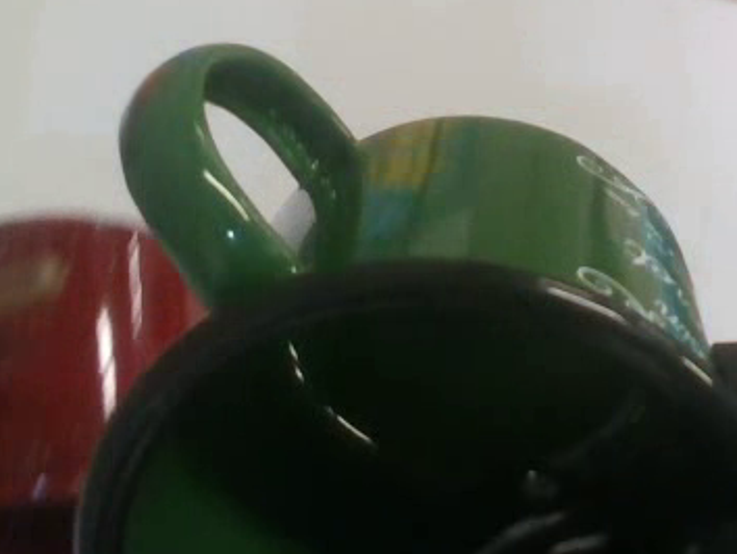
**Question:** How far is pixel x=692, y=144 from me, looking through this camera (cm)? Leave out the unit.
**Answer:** 54.6

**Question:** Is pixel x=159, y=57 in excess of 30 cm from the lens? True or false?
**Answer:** true

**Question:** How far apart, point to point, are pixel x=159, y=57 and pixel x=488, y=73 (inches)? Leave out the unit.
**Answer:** 5.7

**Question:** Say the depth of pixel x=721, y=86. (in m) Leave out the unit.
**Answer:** 0.564

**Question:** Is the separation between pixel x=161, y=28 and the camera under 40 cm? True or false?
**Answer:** false

